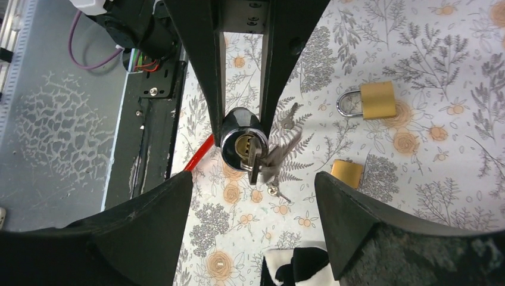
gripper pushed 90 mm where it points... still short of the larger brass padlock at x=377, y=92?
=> yes
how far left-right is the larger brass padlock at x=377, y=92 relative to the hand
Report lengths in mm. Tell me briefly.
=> 162 mm right, approximately.
